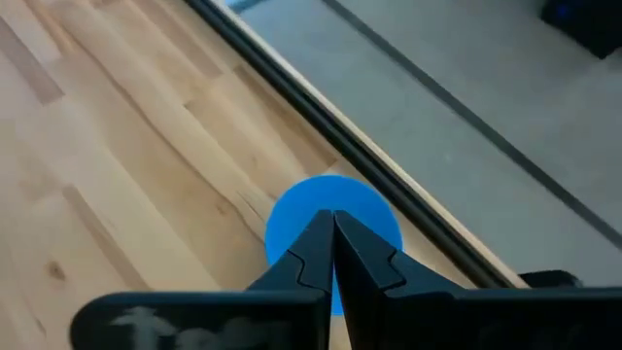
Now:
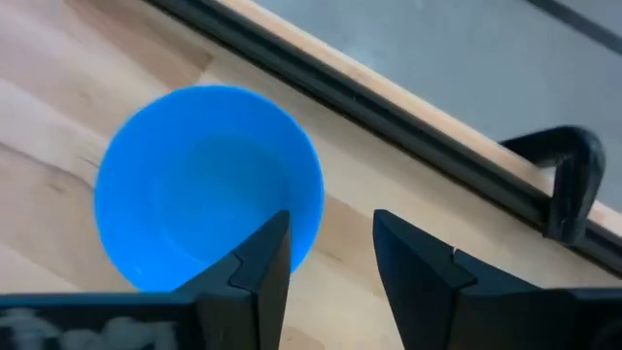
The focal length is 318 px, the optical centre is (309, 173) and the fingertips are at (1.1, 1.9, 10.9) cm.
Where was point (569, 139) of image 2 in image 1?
[560, 278]
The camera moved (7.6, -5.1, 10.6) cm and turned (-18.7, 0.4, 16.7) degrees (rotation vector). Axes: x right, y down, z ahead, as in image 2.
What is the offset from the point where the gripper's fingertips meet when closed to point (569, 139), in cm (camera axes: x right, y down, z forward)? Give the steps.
In image 1: (560, 278)
Lens distortion: small
Without the rotation = (560, 278) rotated by (18.7, -0.4, -16.7) degrees = (557, 98)
Shift in y = 98 - 139 = -41 px
Pixels from centre = 98 - 173 = -75 px
Depth = (focal length · move down - pixels from centre · move ahead) / shift = (318 · (-5.1) - (-75) · 10.6) / (-41) = (-1621.8 - (-795)) / (-41) = -826.8 / (-41) = 20.2 cm
Right of the camera ≈ 16.8 cm
Down from the camera ≈ -2.1 cm
Offset = (right, down, depth) - fingertips = (16.8, -2.1, 20.2) - (1.1, 1.9, 10.9) = (15.7, -4.0, 9.3) cm
Between the fingers? no
